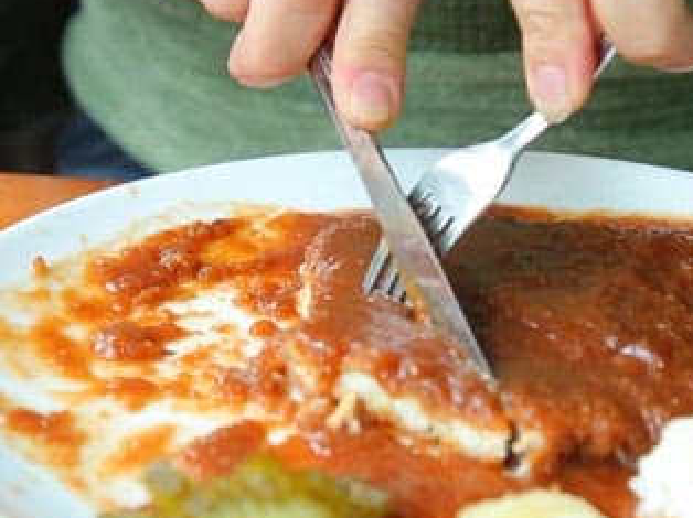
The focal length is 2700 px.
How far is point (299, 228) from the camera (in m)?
0.751
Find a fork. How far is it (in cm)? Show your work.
Position in the image: (462, 190)
Endpoints: (365, 289), (610, 42)
Size in the image = sqrt((610 - 365)^2 + (289 - 42)^2) = 348 px
Physical size ≈ 9.0 cm
Depth = focal length * physical size / size in the image = 2700 * 9.0 / 348 = 69.8 cm
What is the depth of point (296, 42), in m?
0.688
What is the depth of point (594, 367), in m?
0.656
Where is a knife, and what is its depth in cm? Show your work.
Position in the image: (398, 223)
Endpoints: (314, 56), (491, 378)
Size in the image = sqrt((491 - 314)^2 + (378 - 56)^2) = 367 px
Physical size ≈ 9.1 cm
Depth = focal length * physical size / size in the image = 2700 * 9.1 / 367 = 66.9 cm
